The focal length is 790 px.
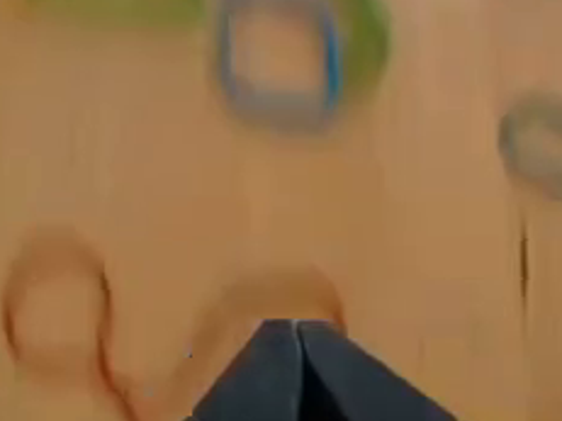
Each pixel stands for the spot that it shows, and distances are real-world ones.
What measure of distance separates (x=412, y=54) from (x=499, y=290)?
99 mm

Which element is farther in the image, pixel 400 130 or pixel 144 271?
pixel 400 130

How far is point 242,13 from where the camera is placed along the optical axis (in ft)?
1.045

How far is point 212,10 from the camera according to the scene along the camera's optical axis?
31.8 cm

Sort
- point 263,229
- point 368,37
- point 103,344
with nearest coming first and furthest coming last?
point 103,344
point 263,229
point 368,37

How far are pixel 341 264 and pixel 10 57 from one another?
153mm

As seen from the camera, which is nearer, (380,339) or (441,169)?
(380,339)

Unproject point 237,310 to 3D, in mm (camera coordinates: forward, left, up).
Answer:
(269, 16, -34)

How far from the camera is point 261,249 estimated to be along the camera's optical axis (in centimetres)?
27.8

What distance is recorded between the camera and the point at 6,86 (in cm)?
29.8

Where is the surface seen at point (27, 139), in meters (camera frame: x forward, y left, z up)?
(0.290, 0.096, 0.027)

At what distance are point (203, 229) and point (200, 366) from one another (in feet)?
0.161

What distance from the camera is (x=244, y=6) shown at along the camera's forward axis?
0.320 metres

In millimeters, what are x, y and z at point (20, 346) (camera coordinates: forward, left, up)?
(258, 88, -46)

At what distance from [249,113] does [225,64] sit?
0.024 metres

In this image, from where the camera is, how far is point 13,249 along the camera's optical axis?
0.271m

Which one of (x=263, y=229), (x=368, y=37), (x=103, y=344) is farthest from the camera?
(x=368, y=37)

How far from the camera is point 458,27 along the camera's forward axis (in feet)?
1.057

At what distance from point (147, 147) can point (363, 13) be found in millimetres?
104

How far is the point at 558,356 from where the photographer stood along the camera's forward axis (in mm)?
270

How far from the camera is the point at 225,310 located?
0.268 m

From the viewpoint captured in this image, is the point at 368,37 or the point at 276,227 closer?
the point at 276,227

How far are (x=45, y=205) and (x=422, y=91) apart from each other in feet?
0.488
